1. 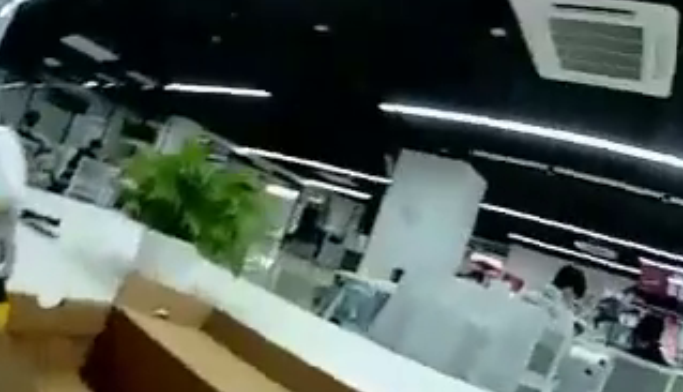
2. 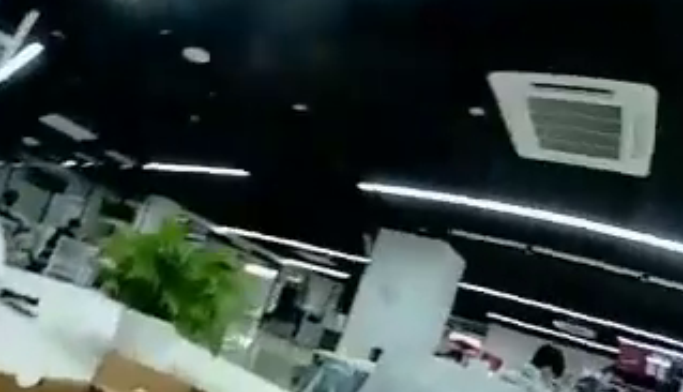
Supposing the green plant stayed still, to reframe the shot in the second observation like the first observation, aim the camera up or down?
down

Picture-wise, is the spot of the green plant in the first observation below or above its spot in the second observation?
above

